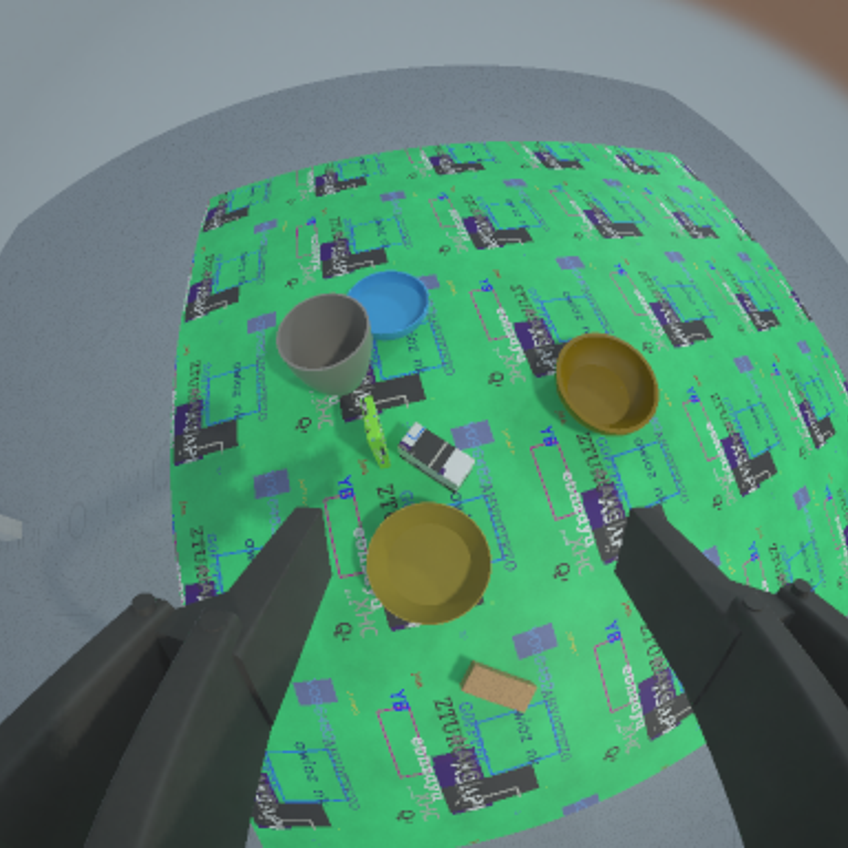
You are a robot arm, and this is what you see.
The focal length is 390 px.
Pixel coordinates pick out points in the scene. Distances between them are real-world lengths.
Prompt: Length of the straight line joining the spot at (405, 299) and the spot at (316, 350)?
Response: roughly 11.8 centimeters

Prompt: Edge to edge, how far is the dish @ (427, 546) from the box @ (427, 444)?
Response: roughly 1.8 centimeters

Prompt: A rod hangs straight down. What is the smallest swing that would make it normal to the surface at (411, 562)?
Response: roughly 0°

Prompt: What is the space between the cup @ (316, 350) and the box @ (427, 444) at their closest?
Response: roughly 6.8 centimeters

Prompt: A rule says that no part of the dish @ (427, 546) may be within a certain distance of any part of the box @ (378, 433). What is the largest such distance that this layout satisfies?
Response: roughly 4.6 centimeters

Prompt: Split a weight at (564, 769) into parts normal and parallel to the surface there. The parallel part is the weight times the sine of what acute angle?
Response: roughly 0°

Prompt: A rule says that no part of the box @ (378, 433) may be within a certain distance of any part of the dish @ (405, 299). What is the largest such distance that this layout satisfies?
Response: roughly 9.9 centimeters

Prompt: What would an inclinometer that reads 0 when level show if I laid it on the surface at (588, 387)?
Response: roughly 0°

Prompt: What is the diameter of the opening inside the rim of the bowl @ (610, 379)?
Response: roughly 10.5 centimeters

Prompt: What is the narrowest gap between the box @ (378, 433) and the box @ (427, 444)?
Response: roughly 1.1 centimeters

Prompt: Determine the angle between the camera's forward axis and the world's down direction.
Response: roughly 23°

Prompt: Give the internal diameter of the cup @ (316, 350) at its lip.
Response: roughly 8.1 centimeters

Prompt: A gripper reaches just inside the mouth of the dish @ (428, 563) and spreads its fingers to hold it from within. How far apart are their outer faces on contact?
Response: roughly 9.7 centimeters

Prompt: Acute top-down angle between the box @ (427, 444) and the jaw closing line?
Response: roughly 33°

